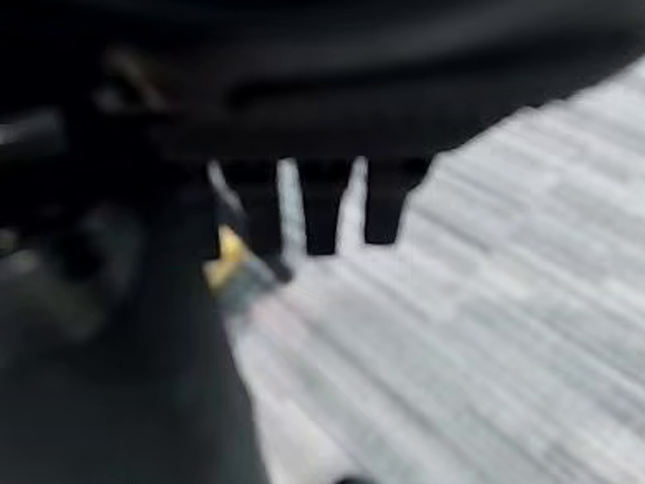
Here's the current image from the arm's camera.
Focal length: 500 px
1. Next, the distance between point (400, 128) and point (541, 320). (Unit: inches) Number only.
22.7
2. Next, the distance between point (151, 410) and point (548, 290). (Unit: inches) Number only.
23.2
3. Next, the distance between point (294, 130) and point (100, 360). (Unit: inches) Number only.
1.8
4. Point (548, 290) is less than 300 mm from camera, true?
no
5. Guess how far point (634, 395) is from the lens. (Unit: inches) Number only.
20.4
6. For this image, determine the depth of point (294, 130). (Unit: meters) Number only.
0.068
